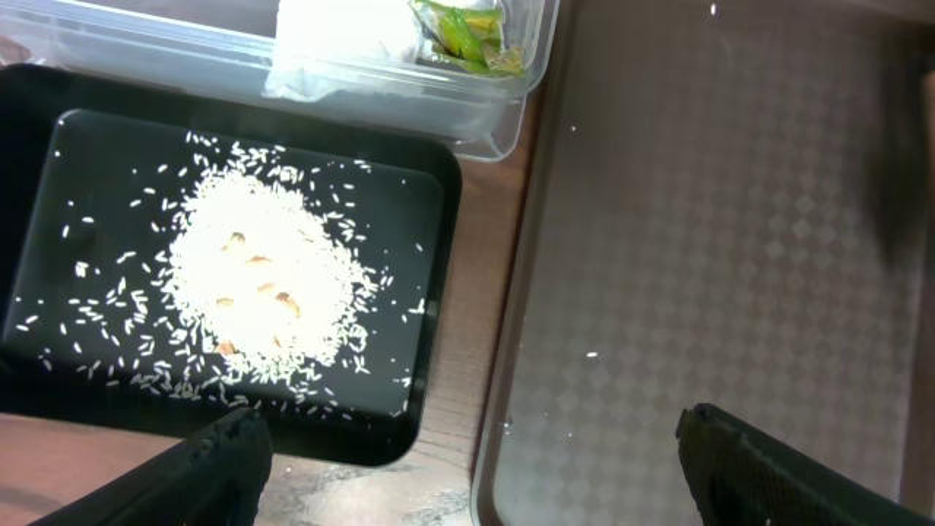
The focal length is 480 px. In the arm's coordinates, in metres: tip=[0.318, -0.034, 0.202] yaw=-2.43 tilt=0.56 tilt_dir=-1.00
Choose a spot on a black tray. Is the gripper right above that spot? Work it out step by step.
Black tray: at (92, 130)
Where the gripper would land: (438, 348)
Error right in the image ≈ -0.224 m
Error up in the image ≈ 0.135 m
Image right, in the arm's axes = (cos(yaw), sin(yaw)) = (cos(-2.43), sin(-2.43)) = (-0.757, -0.653)
Image up, in the arm's axes = (-sin(yaw), cos(yaw)) = (0.653, -0.757)
Move = error right × image right + error up × image up = -0.224 × (-0.757, -0.653) + 0.135 × (0.653, -0.757) = (0.258, 0.044) m
New position = tip + move = (0.318, -0.034) + (0.258, 0.044) = (0.576, 0.010) m
Distance to move = √(0.258² + 0.044²) = 0.262 m
Lined up (within 0.02 m)? 0.262 ≥ 0.02, so no
